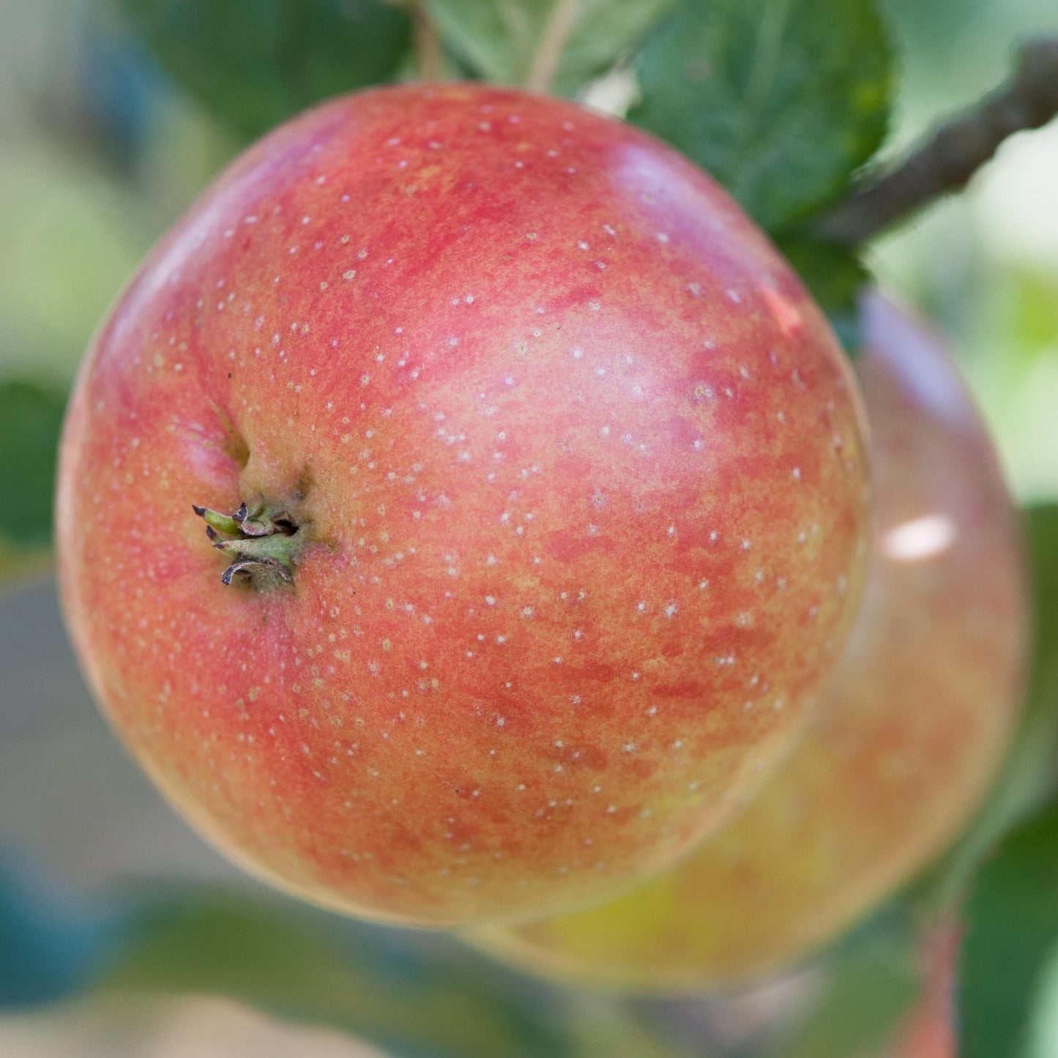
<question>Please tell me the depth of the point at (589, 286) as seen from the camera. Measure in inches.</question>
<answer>6.1</answer>
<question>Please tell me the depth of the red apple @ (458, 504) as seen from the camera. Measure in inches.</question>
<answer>5.9</answer>
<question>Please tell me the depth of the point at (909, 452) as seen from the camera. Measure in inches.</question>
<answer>8.4</answer>
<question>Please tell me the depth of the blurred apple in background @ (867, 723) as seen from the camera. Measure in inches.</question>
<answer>8.4</answer>
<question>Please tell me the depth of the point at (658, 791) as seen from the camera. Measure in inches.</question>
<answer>6.4</answer>
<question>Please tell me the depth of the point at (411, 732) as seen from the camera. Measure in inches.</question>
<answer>6.0</answer>
